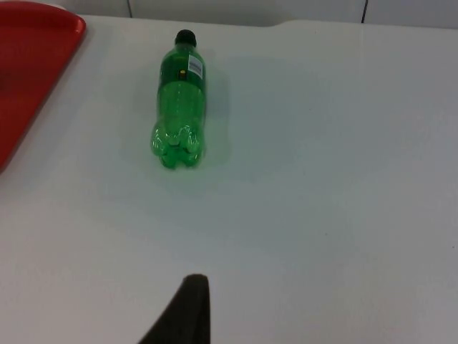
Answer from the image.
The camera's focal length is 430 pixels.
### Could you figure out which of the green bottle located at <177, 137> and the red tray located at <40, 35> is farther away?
The red tray

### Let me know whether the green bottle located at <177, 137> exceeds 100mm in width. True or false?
False

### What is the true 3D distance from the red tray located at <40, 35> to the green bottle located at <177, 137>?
0.383m

